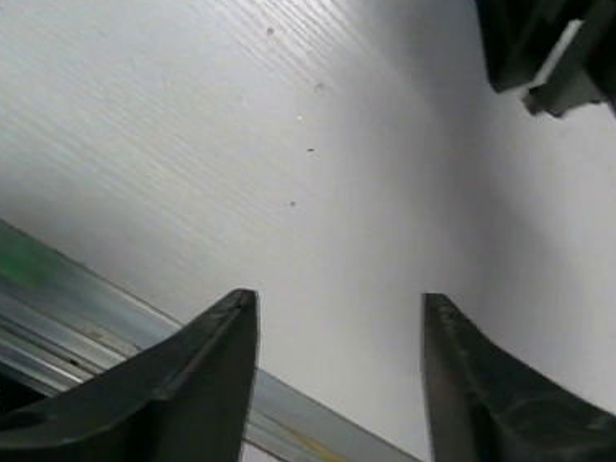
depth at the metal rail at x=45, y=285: 11.8 inches.
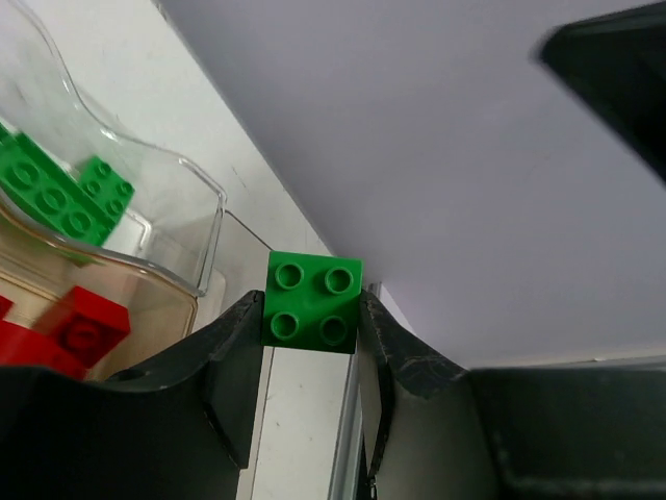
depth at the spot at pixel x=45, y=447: 1.5 inches.
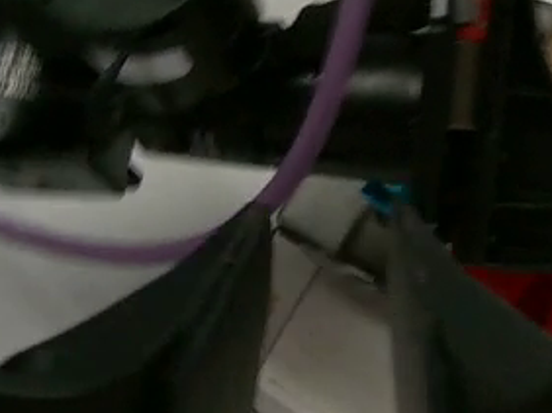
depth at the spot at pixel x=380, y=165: 10.3 inches.
